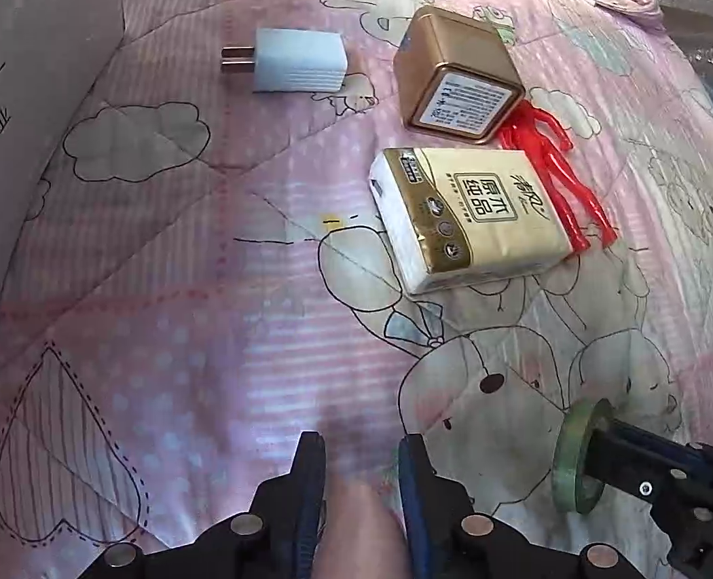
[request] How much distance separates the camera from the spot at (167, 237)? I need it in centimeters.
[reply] 13.9 centimeters
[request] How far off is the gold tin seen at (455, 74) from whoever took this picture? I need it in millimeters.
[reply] 158 millimeters
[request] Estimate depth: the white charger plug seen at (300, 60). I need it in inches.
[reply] 6.6 inches
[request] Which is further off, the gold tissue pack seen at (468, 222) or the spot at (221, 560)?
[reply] The gold tissue pack seen at (468, 222)
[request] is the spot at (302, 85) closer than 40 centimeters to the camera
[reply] Yes
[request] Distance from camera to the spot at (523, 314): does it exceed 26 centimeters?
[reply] No
